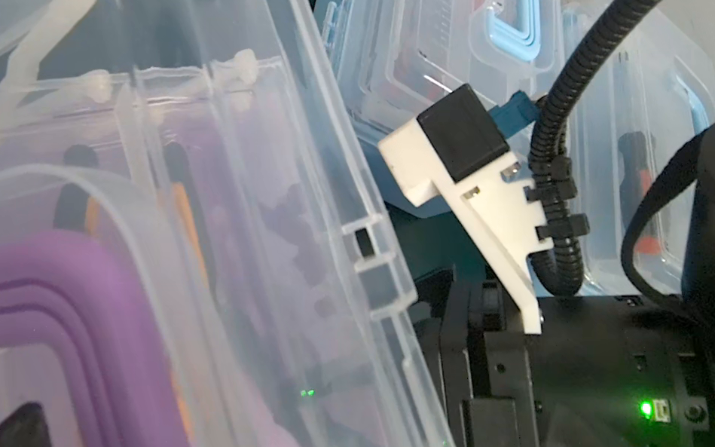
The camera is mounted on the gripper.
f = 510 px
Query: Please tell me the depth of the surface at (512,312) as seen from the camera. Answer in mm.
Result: 193 mm
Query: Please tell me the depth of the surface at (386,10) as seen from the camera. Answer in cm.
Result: 28.6 cm
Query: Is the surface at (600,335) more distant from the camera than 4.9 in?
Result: yes
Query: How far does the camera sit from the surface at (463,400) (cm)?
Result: 19.1 cm
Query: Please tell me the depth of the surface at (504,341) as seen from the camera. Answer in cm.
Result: 19.0 cm
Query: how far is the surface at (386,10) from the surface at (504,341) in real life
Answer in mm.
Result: 185 mm
